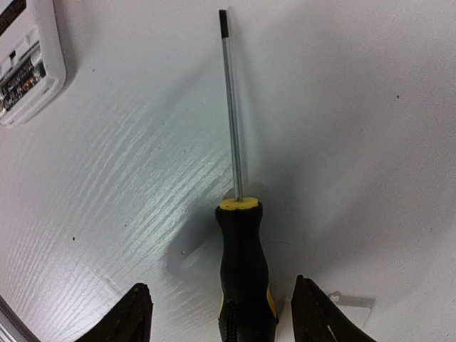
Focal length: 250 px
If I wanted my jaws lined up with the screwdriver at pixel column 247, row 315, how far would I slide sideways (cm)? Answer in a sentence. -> It comes to 1.0 centimetres to the right.
